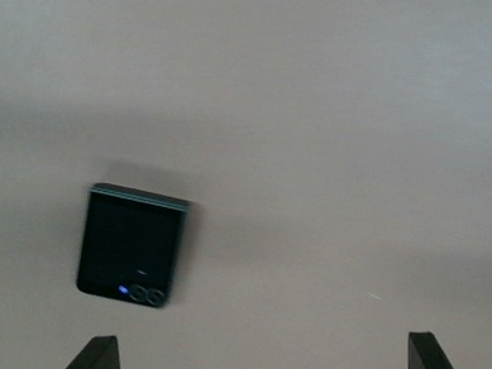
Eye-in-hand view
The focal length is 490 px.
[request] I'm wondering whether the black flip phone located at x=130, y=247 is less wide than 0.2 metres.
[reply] yep
